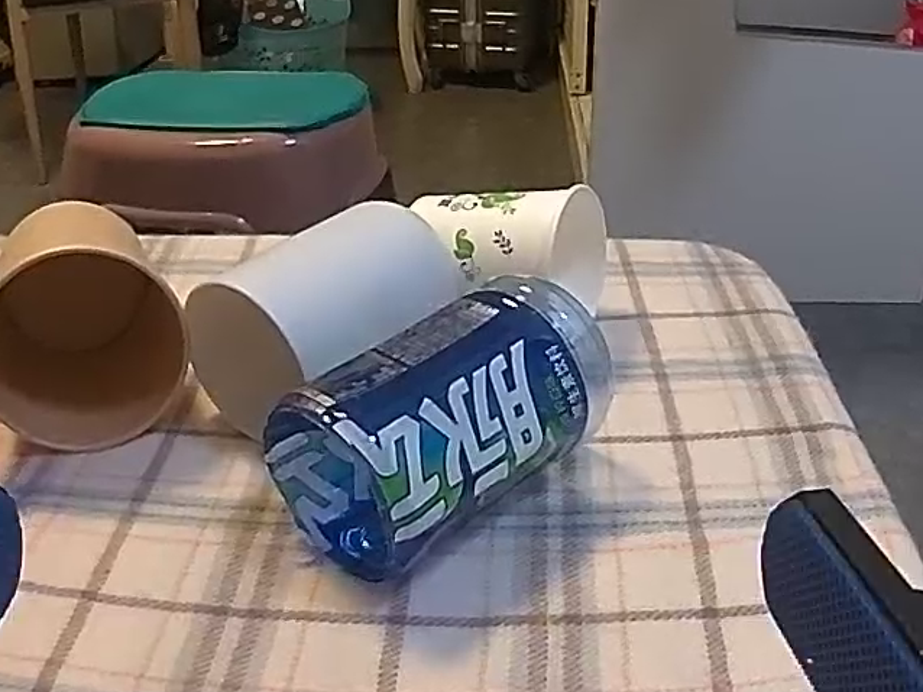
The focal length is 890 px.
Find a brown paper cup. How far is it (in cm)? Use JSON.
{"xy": [78, 339], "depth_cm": 40.0}
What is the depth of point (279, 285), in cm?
32.5
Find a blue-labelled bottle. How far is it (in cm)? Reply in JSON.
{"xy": [392, 449], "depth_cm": 25.0}
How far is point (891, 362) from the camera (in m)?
1.222
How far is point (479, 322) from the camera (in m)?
0.298
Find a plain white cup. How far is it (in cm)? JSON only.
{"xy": [304, 306], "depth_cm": 32.5}
